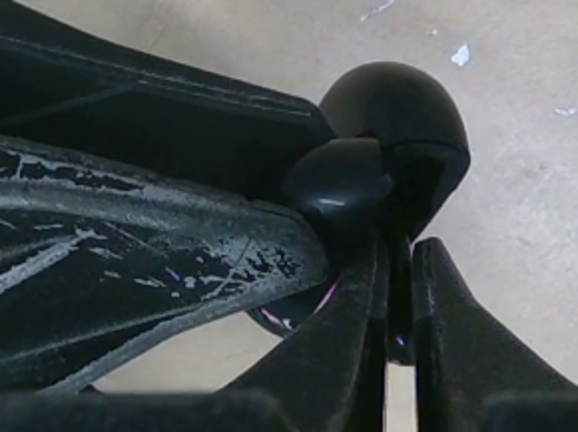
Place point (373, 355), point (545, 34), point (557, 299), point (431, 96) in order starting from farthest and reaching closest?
1. point (557, 299)
2. point (545, 34)
3. point (431, 96)
4. point (373, 355)

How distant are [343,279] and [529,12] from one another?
0.468ft

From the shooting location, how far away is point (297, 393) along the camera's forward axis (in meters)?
0.078

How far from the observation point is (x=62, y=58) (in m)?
0.126

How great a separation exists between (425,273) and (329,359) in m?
0.035

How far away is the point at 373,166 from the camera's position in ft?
0.407

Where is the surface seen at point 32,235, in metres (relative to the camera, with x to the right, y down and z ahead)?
(-0.036, 0.003, 0.118)

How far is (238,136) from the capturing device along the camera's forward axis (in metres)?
0.130

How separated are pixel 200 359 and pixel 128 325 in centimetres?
21.4

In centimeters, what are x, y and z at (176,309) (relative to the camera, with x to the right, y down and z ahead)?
(-1.7, 1.5, 12.9)

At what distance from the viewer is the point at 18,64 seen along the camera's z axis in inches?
4.89

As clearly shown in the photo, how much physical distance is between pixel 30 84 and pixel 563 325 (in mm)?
204

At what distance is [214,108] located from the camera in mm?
129

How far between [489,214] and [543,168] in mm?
25

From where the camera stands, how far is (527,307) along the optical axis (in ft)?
0.881

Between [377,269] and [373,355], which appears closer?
[373,355]

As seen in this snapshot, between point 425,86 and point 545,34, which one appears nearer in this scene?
point 425,86

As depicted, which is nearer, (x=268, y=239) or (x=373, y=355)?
(x=373, y=355)

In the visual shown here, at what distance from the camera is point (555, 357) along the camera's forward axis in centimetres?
27.3

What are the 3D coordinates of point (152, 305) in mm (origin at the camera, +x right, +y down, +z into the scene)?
(-21, 14, 129)

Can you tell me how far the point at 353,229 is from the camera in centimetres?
12.7

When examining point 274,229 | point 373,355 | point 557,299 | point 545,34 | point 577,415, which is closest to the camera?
point 577,415
